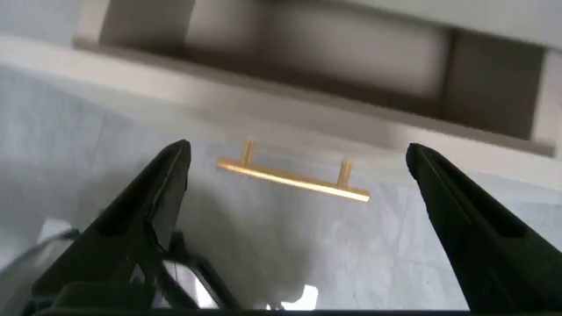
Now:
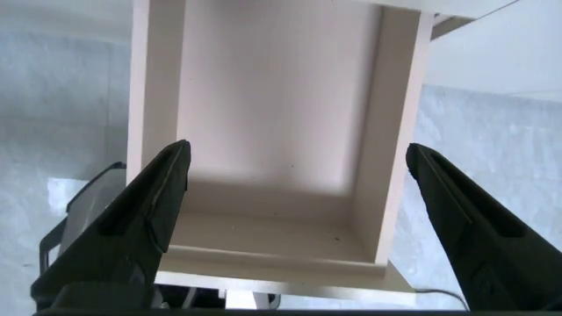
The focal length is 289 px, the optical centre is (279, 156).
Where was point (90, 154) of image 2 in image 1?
[57, 210]
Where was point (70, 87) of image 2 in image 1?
[57, 130]
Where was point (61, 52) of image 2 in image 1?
[58, 92]
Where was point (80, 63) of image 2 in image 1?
[74, 106]
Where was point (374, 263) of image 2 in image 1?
out of view
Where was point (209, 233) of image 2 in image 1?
out of view
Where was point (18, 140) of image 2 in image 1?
out of view
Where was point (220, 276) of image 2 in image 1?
out of view
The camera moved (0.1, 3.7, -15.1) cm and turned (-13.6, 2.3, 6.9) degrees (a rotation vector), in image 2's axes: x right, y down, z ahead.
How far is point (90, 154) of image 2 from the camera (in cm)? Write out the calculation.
In image 1: (57, 210)
Lens distortion: small
Corrected for the turn = (57, 210) rotated by (13.6, -2.3, -6.9) degrees = (48, 169)
Parallax in x = 48 − 90 = -42 px
Pixels from centre = 48 − 279 = -231 px
Depth = (focal length × move right − pixels from centre × move ahead) / parallax = (289 × 0.1 − (-231) × (-15.1)) / (-42) = (28.9 − 3488.1) / (-42) = -3459.2 / (-42) = 82.4 cm
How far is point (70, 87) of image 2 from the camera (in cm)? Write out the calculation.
In image 1: (57, 130)
Lens distortion: small
Corrected for the turn = (57, 130) rotated by (13.6, -2.3, -6.9) degrees = (22, 86)
Parallax in x = 22 − 70 = -48 px
Pixels from centre = 22 − 279 = -257 px
Depth = (focal length × move right − pixels from centre × move ahead) / parallax = (289 × 0.1 − (-257) × (-15.1)) / (-48) = (28.9 − 3880.7) / (-48) = -3851.8 / (-48) = 80.2 cm
